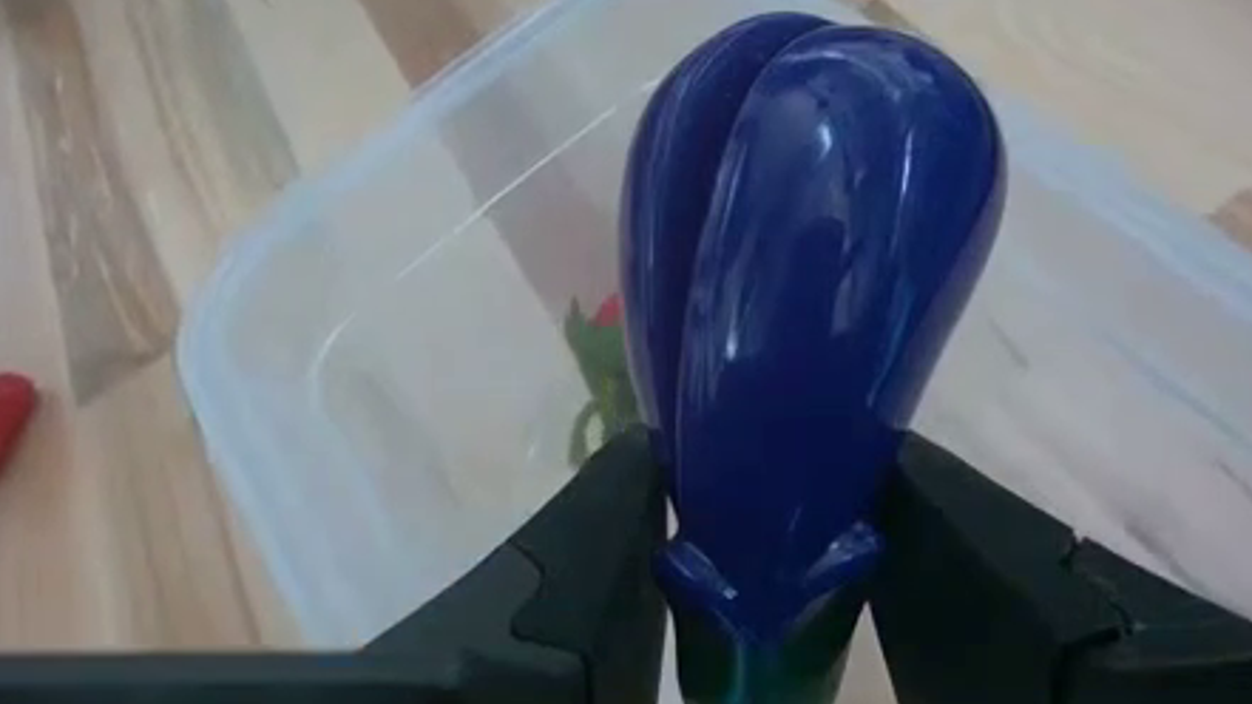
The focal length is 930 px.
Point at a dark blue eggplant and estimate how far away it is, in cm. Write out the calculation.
Position in the image: (819, 151)
Opposite edges: (670, 602), (871, 28)
Size in the image = √((871 − 670)² + (602 − 28)²) = 608 px
Real size ≈ 5.7 cm
Distance = focal length × real size / size in the image = 930 × 5.7 / 608 = 8.7 cm
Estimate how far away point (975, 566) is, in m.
0.070
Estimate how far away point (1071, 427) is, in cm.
19.7
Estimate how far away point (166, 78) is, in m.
0.341
